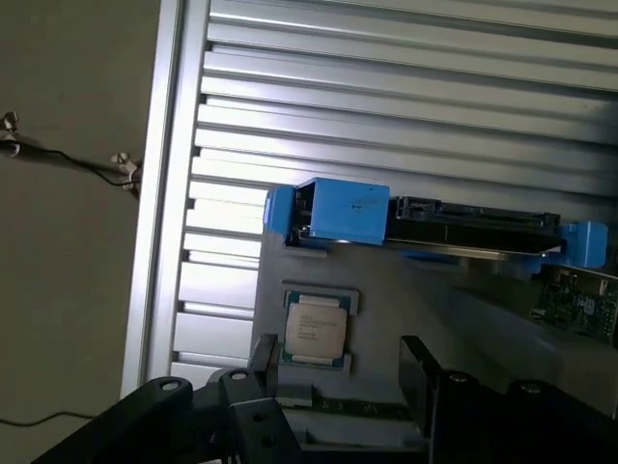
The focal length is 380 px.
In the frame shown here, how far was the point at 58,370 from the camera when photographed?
1.102 m

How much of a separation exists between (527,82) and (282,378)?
0.287 meters

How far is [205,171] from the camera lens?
0.930ft

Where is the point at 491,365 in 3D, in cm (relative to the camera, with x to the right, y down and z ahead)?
(13.7, 9.7, 28.2)

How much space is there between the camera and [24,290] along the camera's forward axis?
43.23 inches

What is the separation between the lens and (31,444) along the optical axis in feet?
3.656

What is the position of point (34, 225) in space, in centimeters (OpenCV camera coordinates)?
(-79.5, -3.1, 109.0)

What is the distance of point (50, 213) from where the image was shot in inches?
42.79

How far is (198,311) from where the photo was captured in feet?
0.948

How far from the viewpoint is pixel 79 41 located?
1.072 metres

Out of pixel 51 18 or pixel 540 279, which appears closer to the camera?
pixel 540 279

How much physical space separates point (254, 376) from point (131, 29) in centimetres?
124.9

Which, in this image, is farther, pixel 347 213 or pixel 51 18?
pixel 51 18

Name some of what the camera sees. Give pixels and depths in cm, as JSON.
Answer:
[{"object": "blue bracket", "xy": [350, 211], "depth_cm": 12.7}, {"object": "cpu", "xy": [316, 332], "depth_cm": 26.6}]

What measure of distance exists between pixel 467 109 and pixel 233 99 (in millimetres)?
176

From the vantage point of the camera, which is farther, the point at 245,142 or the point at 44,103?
the point at 44,103

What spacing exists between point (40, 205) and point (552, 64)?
4.113 feet

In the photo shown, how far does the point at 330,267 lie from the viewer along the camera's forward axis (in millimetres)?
279
